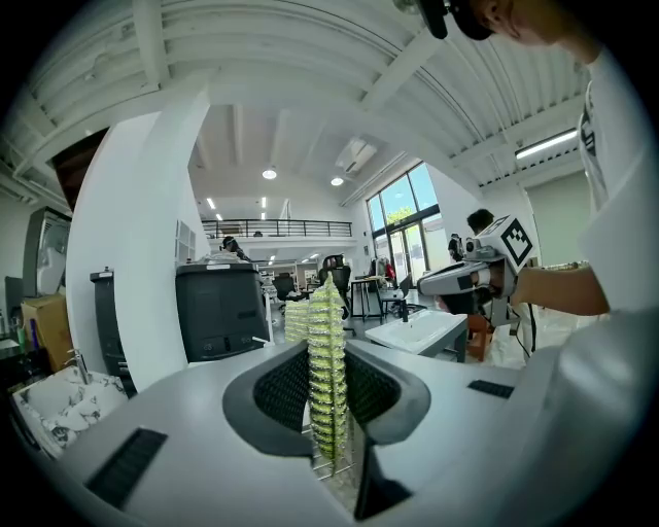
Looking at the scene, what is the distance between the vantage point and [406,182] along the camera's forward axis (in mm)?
4725

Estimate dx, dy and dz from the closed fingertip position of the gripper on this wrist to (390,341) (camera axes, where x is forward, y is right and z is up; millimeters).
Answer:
(650, 341, -366)

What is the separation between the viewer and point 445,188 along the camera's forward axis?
328.0 cm

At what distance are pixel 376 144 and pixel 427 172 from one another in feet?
6.179

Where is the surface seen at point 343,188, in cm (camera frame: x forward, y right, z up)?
(664.0, 76.2, 345.9)

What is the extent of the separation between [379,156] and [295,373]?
6.173 meters

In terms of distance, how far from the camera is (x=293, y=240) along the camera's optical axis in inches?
229.49

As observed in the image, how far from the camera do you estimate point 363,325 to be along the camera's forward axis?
7.497 feet

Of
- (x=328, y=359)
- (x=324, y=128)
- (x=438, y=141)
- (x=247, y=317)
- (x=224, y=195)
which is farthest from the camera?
(x=224, y=195)

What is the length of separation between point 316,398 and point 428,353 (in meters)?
0.832

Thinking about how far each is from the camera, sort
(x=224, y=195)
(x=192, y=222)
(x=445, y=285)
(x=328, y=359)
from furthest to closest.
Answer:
(x=224, y=195)
(x=192, y=222)
(x=445, y=285)
(x=328, y=359)

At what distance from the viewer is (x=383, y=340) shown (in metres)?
0.789

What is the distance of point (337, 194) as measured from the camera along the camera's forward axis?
6753 mm

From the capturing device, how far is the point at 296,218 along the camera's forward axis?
5.931 m

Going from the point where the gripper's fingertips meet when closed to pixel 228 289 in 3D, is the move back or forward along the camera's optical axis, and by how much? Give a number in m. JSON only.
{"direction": "forward", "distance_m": 0.655}

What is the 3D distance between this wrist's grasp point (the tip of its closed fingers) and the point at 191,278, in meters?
0.897

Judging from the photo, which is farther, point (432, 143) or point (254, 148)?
point (254, 148)

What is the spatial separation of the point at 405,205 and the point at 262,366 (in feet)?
19.716

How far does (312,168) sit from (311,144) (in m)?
1.073

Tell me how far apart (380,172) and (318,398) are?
608.4 cm

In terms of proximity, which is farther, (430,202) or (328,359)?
(430,202)

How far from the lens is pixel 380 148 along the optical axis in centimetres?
446.4

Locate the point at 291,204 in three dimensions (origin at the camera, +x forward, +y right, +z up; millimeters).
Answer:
(5832, -1376, 2387)

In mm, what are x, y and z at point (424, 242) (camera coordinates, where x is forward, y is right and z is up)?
(4474, 3148, 710)

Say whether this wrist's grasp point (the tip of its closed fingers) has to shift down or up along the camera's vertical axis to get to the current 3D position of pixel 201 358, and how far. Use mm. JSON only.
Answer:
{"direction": "down", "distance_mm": 447}

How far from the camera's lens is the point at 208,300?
2.273 feet

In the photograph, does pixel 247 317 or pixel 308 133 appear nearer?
pixel 247 317
